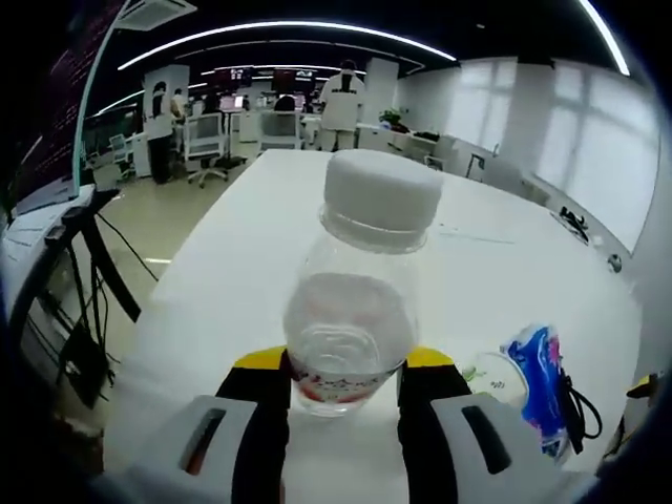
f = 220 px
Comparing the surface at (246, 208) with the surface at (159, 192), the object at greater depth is the surface at (159, 192).
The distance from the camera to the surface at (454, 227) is 45.1 cm.
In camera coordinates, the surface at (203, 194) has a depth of 211.4 cm.
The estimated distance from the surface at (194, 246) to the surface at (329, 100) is 249.4 cm.
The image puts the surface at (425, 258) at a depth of 33.6 cm.
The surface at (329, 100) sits 210.5 cm from the camera.
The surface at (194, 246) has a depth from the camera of 27.8 cm.
